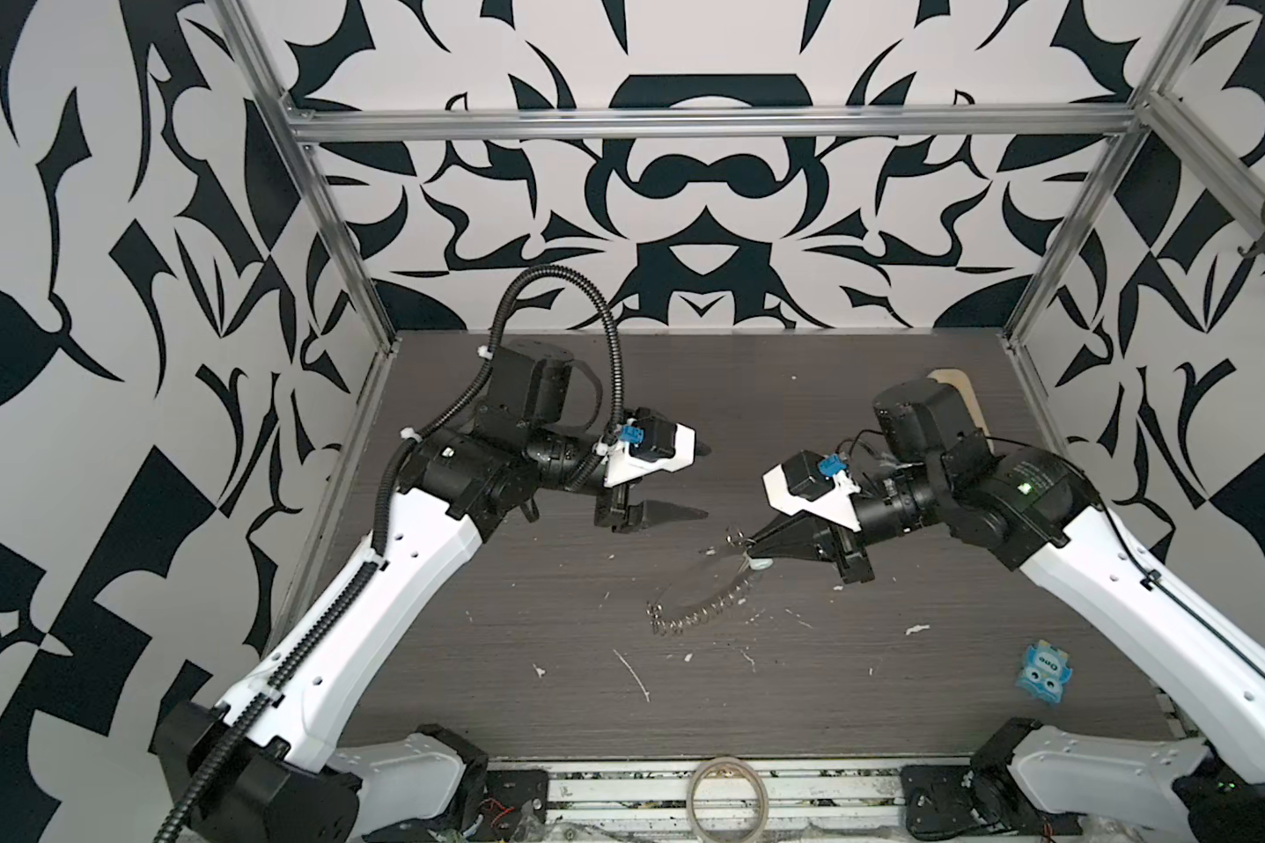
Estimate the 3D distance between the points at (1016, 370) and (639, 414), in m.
0.89
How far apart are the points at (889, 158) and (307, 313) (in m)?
0.93
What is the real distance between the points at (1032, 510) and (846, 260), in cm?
76.0
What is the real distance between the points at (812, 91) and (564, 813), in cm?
97.4
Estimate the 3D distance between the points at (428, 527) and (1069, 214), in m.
1.08
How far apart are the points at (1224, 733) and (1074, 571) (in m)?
0.12
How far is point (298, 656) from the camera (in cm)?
41.0
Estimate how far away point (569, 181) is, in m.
1.04
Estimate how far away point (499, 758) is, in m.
0.79
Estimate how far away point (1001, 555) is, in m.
0.51
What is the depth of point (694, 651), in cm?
87.2
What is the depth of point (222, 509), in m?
0.84
